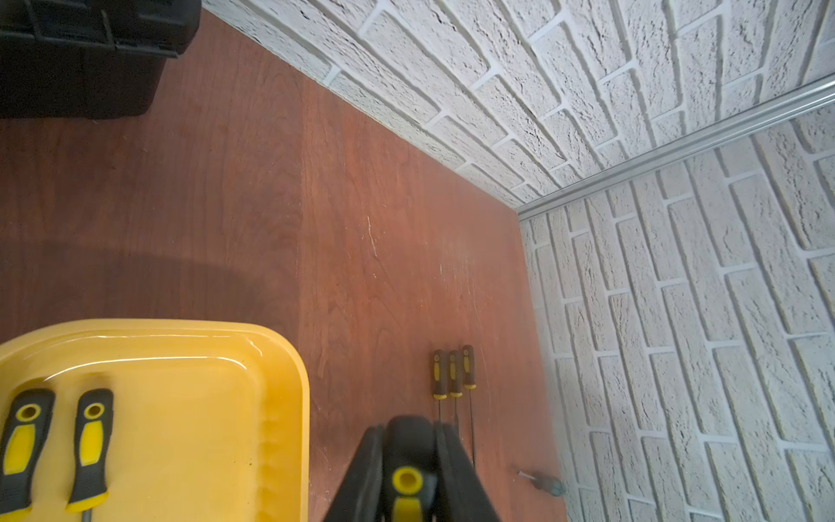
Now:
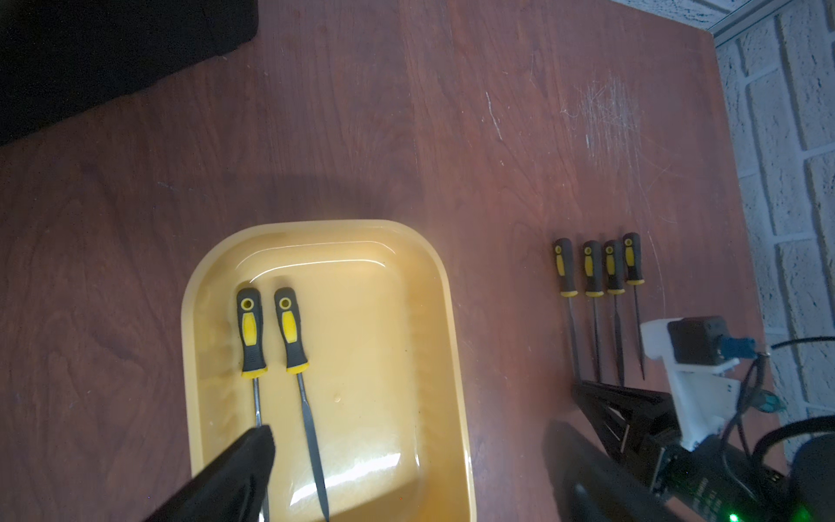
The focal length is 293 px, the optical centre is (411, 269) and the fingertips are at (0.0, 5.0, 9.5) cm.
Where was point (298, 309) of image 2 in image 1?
[113, 417]
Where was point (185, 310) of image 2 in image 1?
out of view
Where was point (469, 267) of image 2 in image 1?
[334, 368]
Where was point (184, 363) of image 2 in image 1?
out of view
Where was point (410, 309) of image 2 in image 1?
[265, 414]
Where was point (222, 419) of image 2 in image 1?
out of view
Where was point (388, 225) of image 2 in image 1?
[252, 330]
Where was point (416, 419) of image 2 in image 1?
out of view
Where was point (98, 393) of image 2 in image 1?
out of view
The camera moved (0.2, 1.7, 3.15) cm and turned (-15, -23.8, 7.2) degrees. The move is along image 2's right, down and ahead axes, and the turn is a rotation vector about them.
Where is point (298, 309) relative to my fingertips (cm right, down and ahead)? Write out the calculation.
Match in image 1: (113, 417)
Lens distortion: small, but non-square pixels can throw off triangulation
Depth ~ 24.1 cm
Right of the camera ~ -9.2 cm
Down from the camera ~ 3.1 cm
From the fingertips = (right, down, depth) - fingertips = (-9.2, 3.1, 24.1) - (0.0, 5.0, 9.5) = (-9.2, -1.9, 14.6) cm
Would closing now pinch that exact spot? no
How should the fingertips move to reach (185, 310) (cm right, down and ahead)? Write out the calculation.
Match in image 1: out of view, so can't triangulate
Depth ~ 16.2 cm
Right of the camera ~ -12.5 cm
Down from the camera ~ 2.1 cm
From the fingertips = (right, down, depth) - fingertips = (-12.5, 2.1, 16.2) - (0.0, 5.0, 9.5) = (-12.5, -2.9, 6.7) cm
Would closing now pinch that exact spot? no
